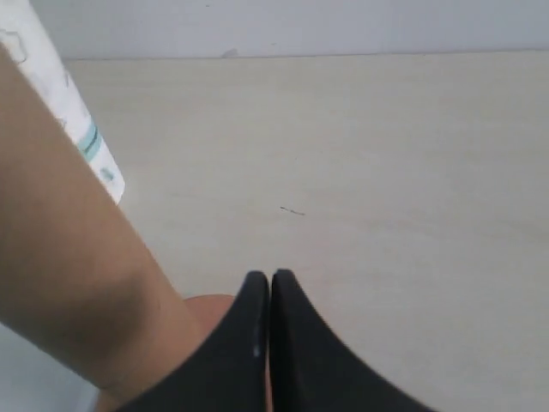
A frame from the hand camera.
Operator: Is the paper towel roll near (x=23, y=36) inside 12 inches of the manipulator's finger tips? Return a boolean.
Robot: True
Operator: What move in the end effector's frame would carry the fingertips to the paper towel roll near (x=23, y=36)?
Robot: 5.5 inches to the left / 2.7 inches up / 6.2 inches forward
